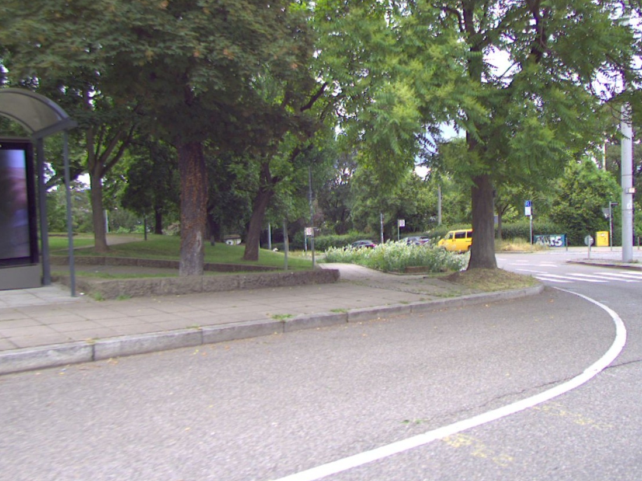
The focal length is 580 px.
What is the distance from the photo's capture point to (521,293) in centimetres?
1111

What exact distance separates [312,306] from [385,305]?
1.16 m

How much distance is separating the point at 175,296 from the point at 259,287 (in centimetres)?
170

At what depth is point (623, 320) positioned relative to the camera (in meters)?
8.53

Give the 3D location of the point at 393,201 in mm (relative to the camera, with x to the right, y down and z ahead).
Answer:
(7275, -3819, 58254)

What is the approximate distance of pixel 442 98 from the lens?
9.39m

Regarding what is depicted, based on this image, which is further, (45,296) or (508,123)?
(508,123)

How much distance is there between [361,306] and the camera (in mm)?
8341

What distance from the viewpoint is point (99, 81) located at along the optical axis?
883 cm

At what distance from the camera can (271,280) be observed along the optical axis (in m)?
10.5

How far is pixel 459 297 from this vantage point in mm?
9773

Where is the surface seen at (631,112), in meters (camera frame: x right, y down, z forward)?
(6.94, -2.76, 12.93)

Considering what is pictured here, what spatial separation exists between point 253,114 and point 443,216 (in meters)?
50.1

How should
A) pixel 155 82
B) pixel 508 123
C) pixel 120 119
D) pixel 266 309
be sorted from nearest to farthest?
pixel 266 309 → pixel 155 82 → pixel 508 123 → pixel 120 119

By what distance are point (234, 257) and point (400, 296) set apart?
14.6m

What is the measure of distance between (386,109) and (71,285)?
18.8 ft

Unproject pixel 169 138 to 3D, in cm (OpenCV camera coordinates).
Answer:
(-248, -160, 941)

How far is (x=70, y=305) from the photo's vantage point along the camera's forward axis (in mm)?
7836

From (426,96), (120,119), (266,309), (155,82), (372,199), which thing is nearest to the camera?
(266,309)

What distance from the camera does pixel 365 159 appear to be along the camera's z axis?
2465cm

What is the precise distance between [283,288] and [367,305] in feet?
7.08

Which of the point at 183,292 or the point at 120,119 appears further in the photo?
the point at 120,119

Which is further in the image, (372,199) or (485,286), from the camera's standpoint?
(372,199)
